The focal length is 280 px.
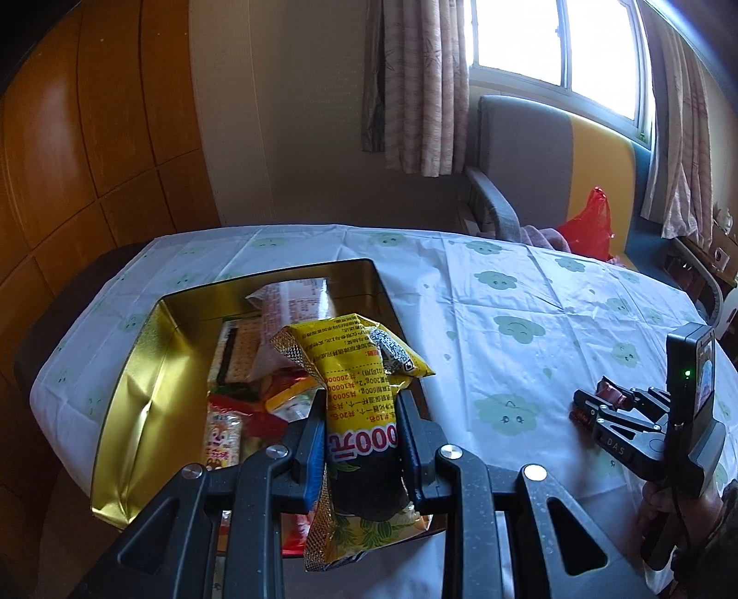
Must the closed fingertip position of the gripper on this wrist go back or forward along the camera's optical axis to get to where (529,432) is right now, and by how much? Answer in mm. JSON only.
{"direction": "forward", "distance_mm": 77}

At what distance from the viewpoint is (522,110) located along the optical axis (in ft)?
2.36

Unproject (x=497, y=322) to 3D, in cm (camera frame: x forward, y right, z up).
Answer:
(31.4, 16.2, -0.1)

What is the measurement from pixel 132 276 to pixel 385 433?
640 mm

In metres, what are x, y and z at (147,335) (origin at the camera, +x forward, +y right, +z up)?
(0.258, -0.247, -0.016)

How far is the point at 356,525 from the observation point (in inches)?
3.27

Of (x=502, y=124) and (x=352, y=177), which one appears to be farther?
(x=352, y=177)

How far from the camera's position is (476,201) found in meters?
1.08

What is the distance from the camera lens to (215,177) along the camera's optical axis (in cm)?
139.2

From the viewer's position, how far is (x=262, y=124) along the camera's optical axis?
114.8 cm

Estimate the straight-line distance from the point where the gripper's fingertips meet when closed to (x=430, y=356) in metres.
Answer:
0.16

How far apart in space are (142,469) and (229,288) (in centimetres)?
22.6

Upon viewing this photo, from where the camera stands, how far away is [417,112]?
0.81 meters

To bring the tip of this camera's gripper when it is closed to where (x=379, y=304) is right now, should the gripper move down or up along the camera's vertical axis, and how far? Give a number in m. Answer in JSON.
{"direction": "up", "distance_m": 0.053}

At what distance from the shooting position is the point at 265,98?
3.421ft

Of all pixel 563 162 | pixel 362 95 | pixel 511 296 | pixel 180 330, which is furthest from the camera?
pixel 362 95

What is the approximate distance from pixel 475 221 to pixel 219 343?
3.525ft

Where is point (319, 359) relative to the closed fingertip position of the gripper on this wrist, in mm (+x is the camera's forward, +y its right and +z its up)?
(-25, -16, 20)

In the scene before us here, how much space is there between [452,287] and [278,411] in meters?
0.27

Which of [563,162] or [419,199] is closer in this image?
[563,162]

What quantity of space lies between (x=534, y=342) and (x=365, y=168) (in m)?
1.23

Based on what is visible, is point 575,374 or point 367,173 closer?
point 575,374

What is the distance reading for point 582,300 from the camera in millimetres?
340

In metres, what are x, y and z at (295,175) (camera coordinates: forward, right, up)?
(1.326, -0.352, 0.772)

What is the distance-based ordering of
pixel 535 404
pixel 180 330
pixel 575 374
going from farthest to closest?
pixel 180 330, pixel 575 374, pixel 535 404

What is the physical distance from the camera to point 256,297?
28.3 cm
